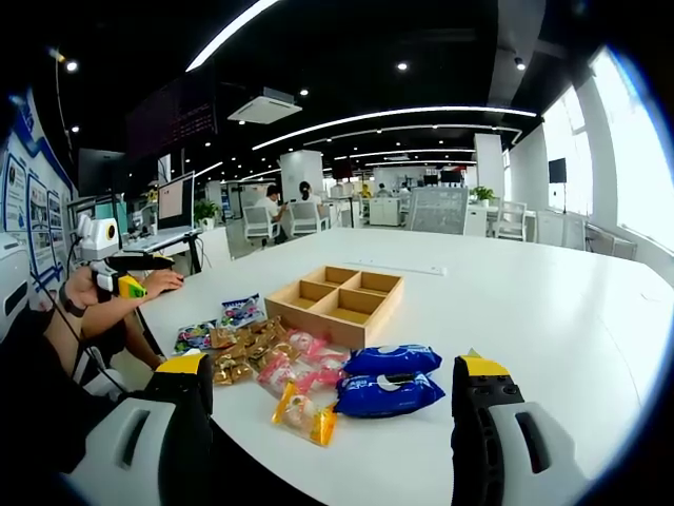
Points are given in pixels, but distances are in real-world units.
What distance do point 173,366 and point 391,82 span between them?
12.680 ft

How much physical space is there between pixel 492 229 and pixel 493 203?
28.89 inches

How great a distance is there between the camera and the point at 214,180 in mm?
5163

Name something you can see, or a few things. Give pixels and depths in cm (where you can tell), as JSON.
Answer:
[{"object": "monitor", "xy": [174, 206], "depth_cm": 77.9}, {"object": "thin ruler-like strip", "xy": [398, 266], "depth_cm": 64.2}, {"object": "wooden tray", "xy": [339, 298], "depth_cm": 42.0}, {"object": "white table", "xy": [527, 316]}]

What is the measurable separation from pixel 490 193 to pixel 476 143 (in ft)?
7.051

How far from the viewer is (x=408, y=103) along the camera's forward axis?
3.246m

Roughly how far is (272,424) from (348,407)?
0.284ft

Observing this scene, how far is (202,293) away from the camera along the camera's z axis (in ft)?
1.721

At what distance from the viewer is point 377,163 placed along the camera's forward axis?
5.387 m

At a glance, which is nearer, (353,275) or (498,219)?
(353,275)

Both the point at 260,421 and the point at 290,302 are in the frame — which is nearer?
the point at 260,421

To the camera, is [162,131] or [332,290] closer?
[332,290]

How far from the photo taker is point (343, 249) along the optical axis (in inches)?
34.39

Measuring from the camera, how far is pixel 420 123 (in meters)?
4.120

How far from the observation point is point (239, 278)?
2.044 feet

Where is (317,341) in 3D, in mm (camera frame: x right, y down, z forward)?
(-23, 123, 312)

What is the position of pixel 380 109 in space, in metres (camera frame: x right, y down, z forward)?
(0.905, -2.813, 3.464)

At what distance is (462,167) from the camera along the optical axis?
16.357 ft
